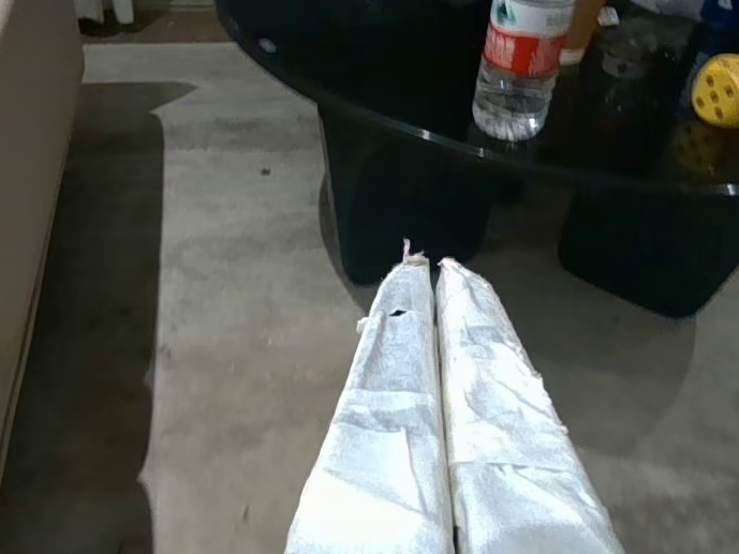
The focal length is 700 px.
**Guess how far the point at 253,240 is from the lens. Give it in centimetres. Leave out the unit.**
117.6

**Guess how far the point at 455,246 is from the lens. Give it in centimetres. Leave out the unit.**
109.7

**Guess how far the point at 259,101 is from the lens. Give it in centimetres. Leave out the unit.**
152.3

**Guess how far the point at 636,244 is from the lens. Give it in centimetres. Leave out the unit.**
106.0

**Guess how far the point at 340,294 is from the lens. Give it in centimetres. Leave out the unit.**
109.1

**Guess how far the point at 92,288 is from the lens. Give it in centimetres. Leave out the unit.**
105.8

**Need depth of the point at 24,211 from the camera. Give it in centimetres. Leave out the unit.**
78.0

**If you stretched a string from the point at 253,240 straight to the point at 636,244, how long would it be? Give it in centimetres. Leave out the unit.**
61.3

